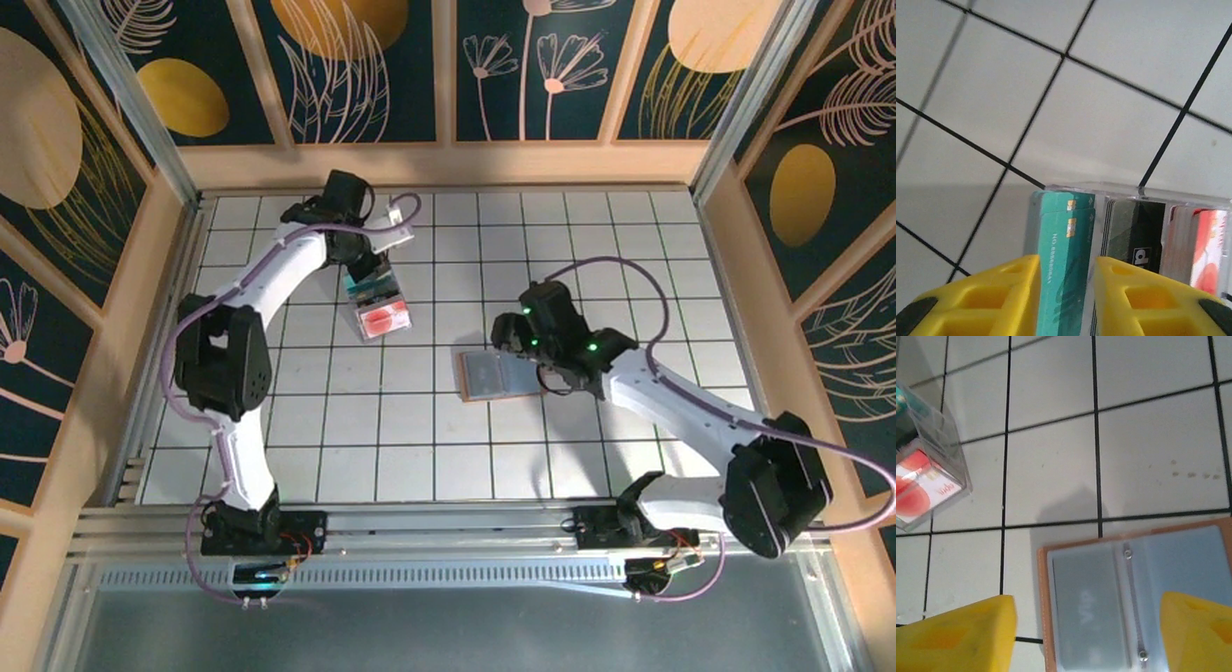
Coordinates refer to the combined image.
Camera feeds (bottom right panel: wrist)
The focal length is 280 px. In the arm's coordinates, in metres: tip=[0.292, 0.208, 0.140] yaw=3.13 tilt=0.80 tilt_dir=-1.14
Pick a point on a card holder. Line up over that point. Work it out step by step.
Card holder: at (1186, 570)
Spot straight below the gripper: (1153, 590)
Gap right in the picture ≈ 0.024 m
Gap up in the picture ≈ 0.013 m
Picture right, in the arm's axes = (cos(yaw), sin(yaw)) = (cos(3.13), sin(3.13)) = (-1.000, 0.012)
Picture up, in the arm's axes = (-sin(yaw), cos(yaw)) = (-0.012, -1.000)
Move = gap right * picture right + gap up * picture up = 0.024 * (-1.000, 0.012) + 0.013 * (-0.012, -1.000) = (-0.024, -0.013) m
Goal = tip + move = (0.292, 0.208) + (-0.024, -0.013) = (0.268, 0.195) m
Distance to move = sqrt((-0.024)^2 + (-0.013)^2) = 0.027 m
Lined up already (within 0.02 m)? 0.027 >= 0.02, so no
